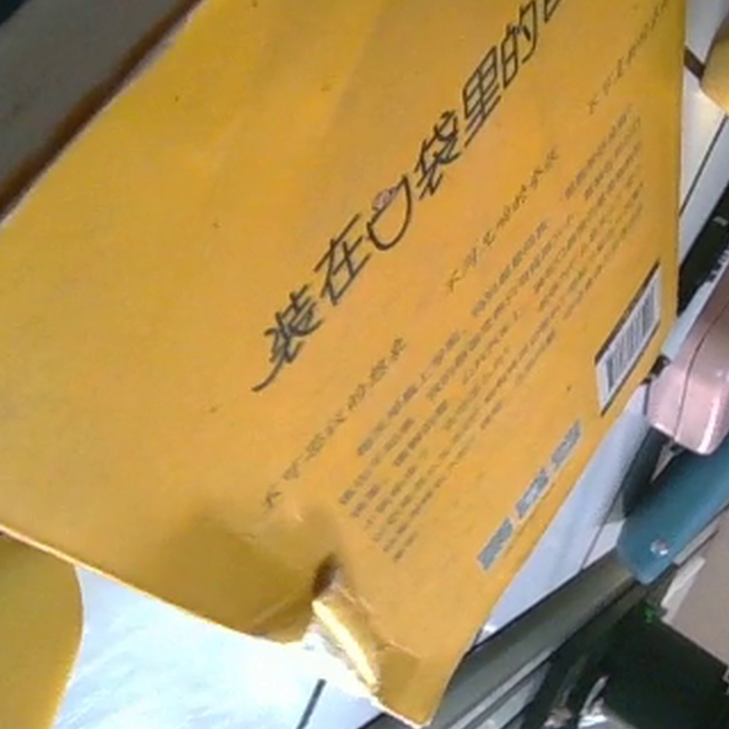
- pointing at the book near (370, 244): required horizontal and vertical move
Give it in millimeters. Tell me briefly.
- You'd go 18 mm left and 20 mm up.
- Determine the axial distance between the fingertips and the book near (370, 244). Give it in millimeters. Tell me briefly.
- About 36 mm, forward only.
